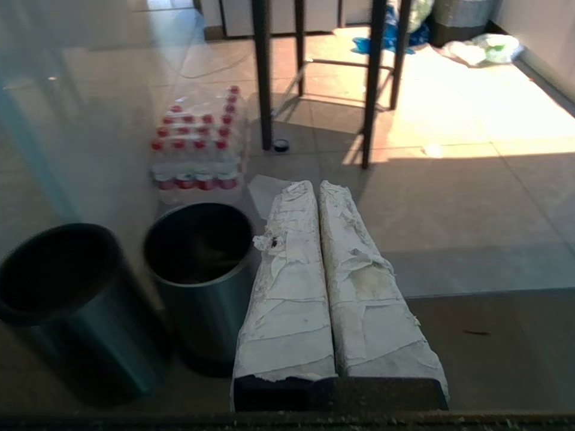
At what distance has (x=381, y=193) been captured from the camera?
3.926 feet

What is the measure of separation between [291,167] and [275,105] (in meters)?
0.447

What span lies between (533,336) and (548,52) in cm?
131.1

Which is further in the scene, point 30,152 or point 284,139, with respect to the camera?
point 284,139

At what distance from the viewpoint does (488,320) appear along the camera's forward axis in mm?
874

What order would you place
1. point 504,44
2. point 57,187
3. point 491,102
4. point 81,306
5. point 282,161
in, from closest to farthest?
1. point 81,306
2. point 57,187
3. point 282,161
4. point 491,102
5. point 504,44

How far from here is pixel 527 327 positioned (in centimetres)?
85.8

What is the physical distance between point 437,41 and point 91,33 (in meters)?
1.740

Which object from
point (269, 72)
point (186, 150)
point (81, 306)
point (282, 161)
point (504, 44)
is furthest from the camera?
point (504, 44)

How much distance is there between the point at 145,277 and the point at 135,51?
1.994ft

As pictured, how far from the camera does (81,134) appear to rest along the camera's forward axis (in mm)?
741

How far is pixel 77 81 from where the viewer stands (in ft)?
2.411

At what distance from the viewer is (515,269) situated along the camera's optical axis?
97.2 centimetres

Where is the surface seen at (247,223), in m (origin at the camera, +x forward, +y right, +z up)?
(0.709, -0.074, -0.015)

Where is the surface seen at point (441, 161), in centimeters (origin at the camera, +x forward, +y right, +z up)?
(130.2, 51.5, 18.1)

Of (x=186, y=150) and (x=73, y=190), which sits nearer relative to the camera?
(x=73, y=190)

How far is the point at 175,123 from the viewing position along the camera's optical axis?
3.775ft

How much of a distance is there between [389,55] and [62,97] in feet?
5.486

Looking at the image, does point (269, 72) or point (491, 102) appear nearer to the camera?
point (269, 72)

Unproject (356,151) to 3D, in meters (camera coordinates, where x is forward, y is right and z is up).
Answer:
(1.362, 0.241, 0.225)

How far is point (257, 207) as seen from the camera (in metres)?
1.165

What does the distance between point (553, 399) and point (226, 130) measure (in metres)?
0.982

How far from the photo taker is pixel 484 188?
1.193 meters
